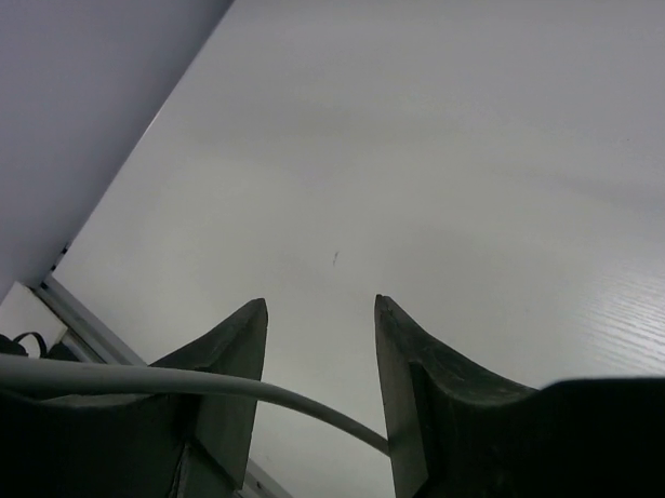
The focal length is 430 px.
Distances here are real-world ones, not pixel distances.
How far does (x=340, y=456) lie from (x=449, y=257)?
0.578ft

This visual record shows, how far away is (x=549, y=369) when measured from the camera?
0.916 ft

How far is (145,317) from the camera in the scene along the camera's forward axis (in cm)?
48.6

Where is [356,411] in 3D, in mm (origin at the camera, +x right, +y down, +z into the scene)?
(18, 125, 328)

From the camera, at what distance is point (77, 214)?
67.0 centimetres

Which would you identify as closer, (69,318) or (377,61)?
(377,61)

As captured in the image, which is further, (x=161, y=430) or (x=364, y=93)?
(x=364, y=93)

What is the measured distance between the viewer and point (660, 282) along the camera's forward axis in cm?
27.1

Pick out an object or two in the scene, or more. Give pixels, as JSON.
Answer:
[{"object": "grey cable", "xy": [149, 379]}]

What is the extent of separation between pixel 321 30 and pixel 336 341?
412mm

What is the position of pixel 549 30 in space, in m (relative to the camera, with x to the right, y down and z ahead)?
(0.201, -0.202, 0.391)

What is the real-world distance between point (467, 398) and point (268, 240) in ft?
1.29

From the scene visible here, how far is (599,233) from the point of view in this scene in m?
0.30

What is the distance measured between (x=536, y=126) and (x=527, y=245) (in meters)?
0.11

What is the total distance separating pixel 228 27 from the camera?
2.214 feet

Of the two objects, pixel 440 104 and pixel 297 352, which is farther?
pixel 440 104

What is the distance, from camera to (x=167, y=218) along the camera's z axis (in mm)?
543

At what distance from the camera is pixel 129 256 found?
0.55 meters
